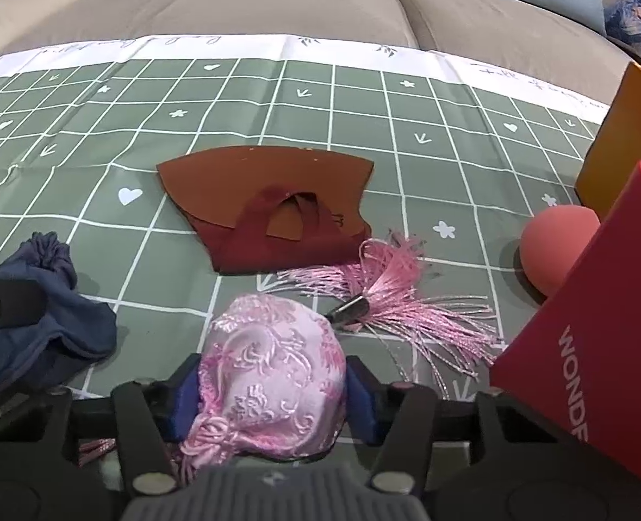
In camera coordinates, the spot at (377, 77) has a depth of 349 mm.
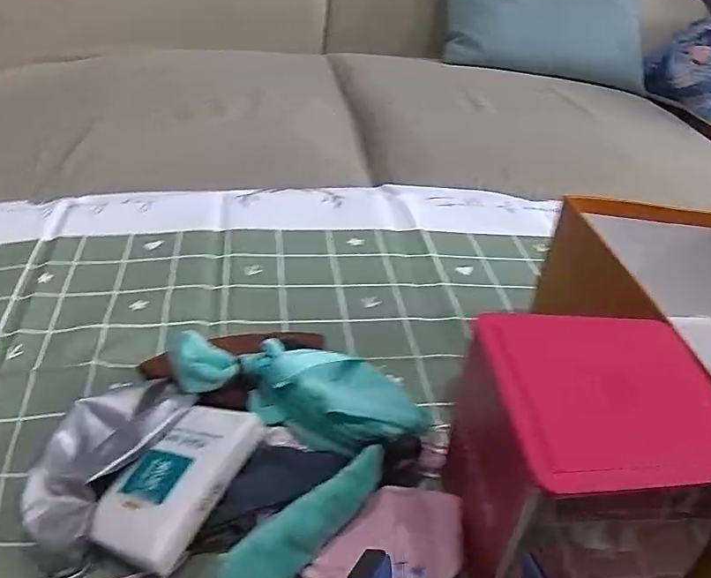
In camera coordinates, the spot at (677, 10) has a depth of 1325 mm.
